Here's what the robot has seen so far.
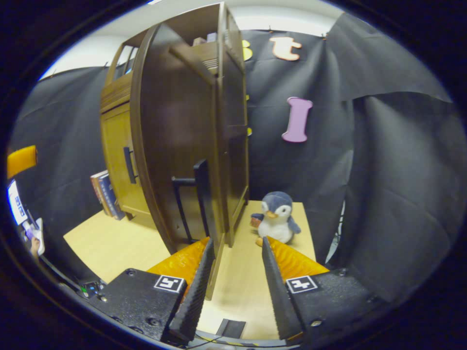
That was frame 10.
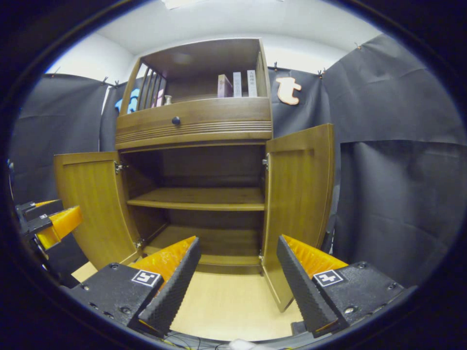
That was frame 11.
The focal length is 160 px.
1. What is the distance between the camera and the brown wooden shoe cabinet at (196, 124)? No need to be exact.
412 millimeters
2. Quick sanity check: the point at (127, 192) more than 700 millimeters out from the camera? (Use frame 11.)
No
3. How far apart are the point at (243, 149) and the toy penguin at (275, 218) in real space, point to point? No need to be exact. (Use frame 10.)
344 millimeters
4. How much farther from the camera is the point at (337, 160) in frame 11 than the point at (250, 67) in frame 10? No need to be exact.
246 millimeters
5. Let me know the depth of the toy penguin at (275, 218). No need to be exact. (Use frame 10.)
454 millimeters
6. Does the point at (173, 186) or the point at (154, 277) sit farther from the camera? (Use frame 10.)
The point at (173, 186)
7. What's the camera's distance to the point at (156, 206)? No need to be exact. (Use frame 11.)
443 millimeters
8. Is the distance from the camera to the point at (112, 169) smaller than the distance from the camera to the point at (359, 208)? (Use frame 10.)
Yes
